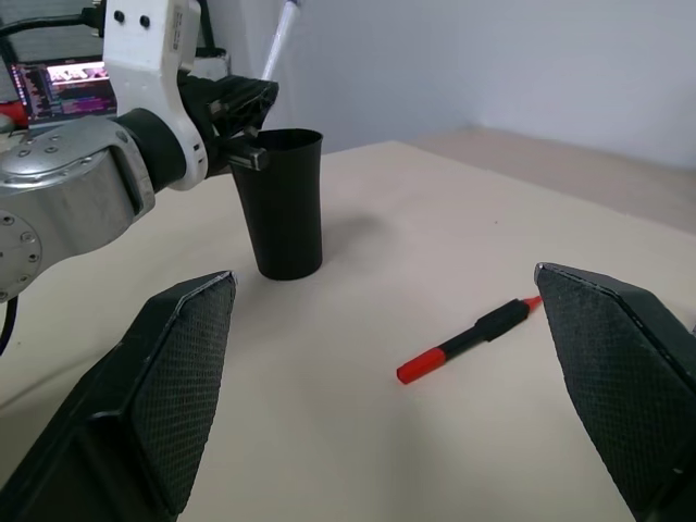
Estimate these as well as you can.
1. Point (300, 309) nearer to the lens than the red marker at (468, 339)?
no
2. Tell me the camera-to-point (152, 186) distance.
The camera sees point (152, 186) at a depth of 24.4 cm.
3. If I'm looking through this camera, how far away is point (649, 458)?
From where the picture was taken, point (649, 458) is about 6.4 cm away.
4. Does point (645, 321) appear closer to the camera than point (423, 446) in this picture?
yes
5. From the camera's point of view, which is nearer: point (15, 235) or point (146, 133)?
Of the two, point (15, 235) and point (146, 133), the one nearest the camera is point (15, 235).
